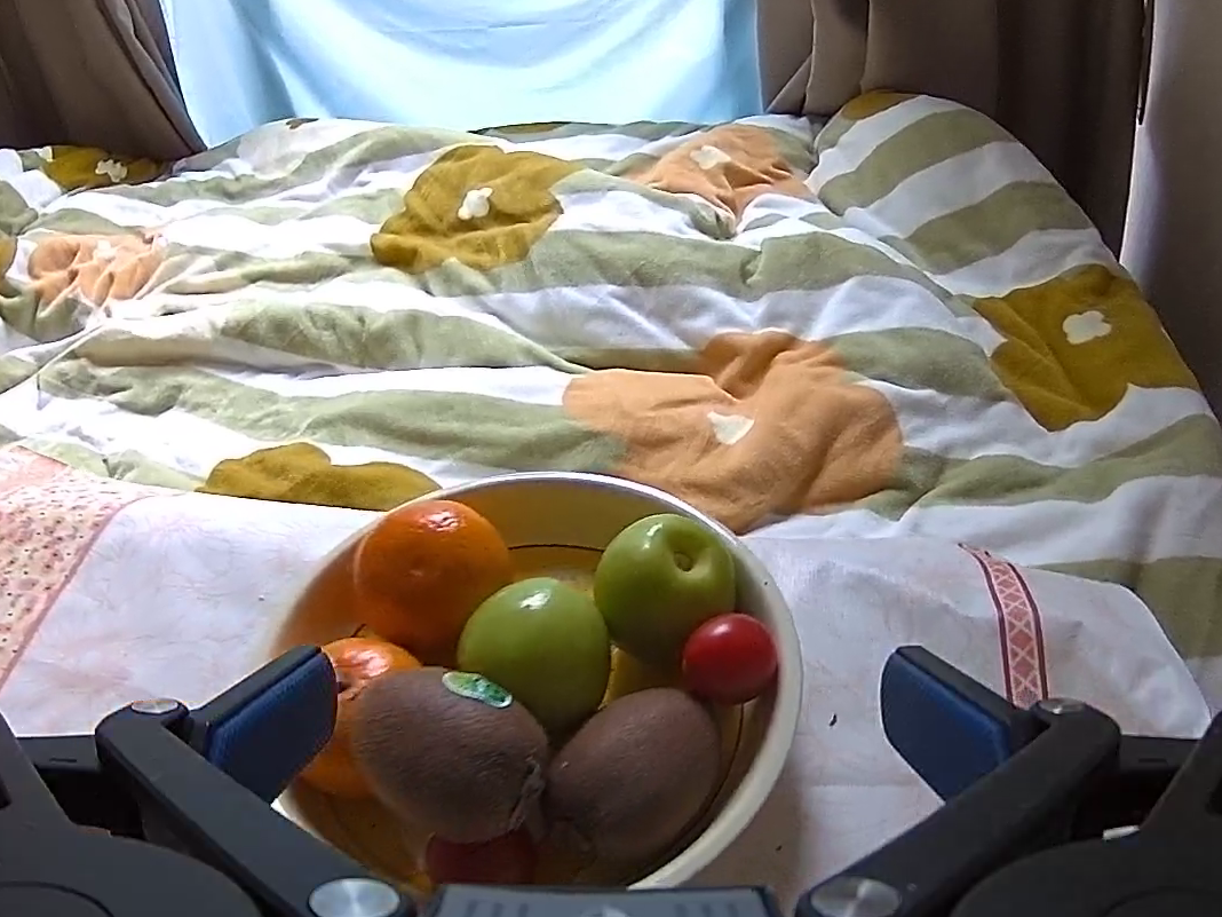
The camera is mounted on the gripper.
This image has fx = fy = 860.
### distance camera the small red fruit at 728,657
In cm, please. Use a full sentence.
Relative to the camera, the small red fruit at 728,657 sits at a depth of 27.7 centimetres.

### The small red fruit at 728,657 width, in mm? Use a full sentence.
Width-wise, the small red fruit at 728,657 comes in at 33 millimetres.

